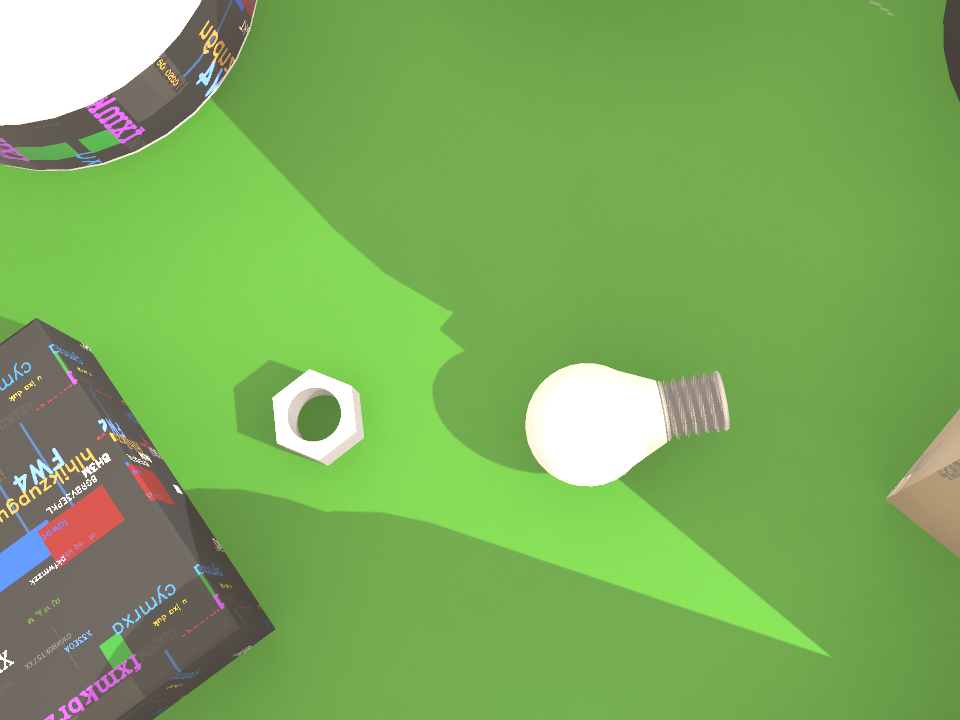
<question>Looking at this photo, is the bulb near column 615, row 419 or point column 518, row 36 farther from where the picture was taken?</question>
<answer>point column 518, row 36</answer>
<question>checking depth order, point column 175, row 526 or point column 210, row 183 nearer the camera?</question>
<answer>point column 175, row 526</answer>
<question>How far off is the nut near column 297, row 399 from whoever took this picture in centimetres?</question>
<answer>26.9 centimeters</answer>
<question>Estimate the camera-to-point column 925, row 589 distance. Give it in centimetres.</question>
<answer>25.5 centimeters</answer>
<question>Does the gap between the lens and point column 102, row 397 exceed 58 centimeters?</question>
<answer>no</answer>
